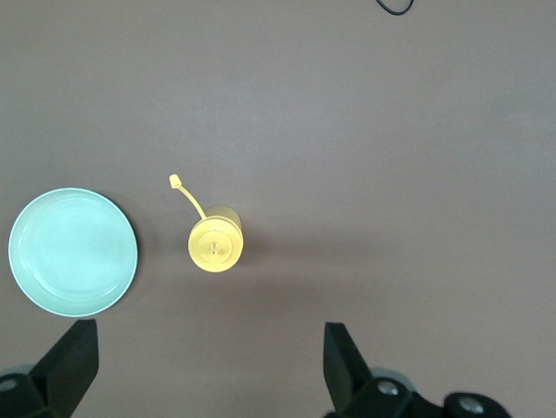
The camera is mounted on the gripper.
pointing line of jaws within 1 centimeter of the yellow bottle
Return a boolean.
false
